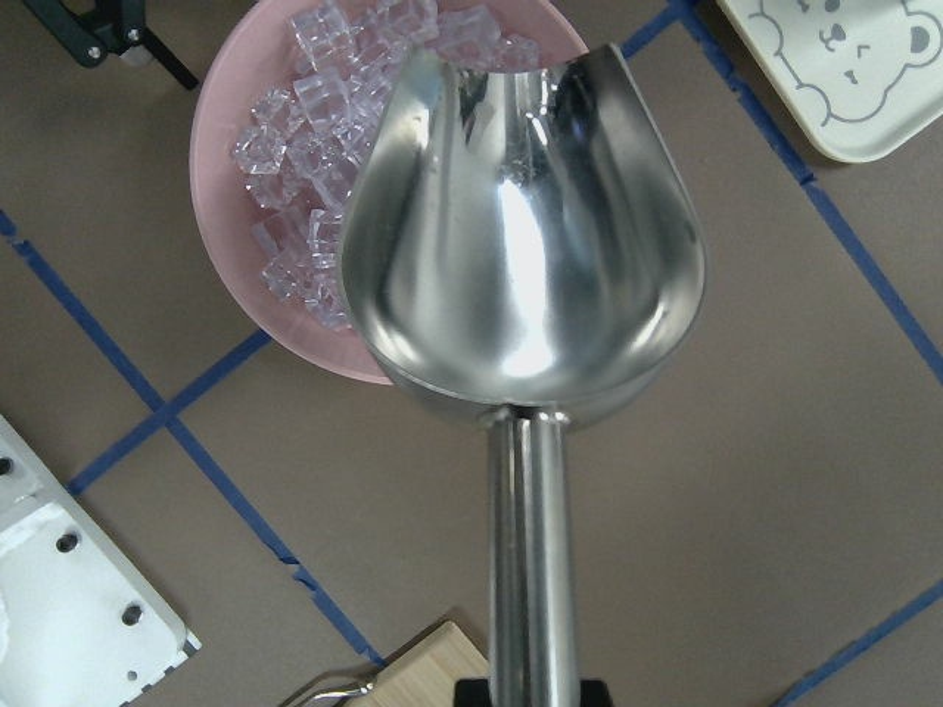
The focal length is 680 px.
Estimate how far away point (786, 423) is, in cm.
42.6
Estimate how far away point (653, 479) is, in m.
0.43
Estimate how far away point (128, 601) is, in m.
0.42
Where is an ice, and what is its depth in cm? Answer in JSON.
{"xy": [260, 143], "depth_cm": 32.9}
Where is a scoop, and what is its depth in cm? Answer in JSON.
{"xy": [522, 257], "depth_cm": 14.8}
